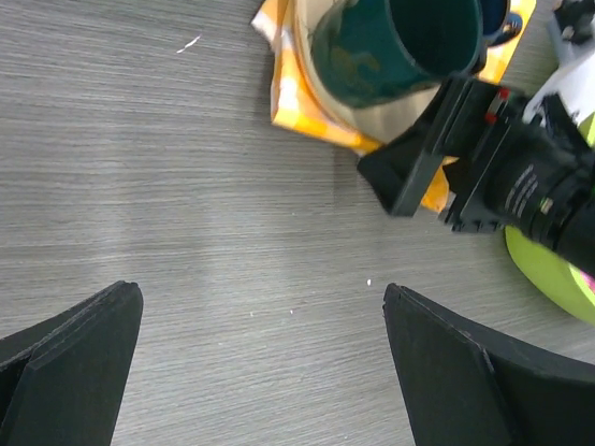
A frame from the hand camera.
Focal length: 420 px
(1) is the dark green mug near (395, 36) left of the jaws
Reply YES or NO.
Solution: NO
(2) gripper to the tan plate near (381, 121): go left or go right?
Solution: right
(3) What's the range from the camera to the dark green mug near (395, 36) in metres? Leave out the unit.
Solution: 0.239
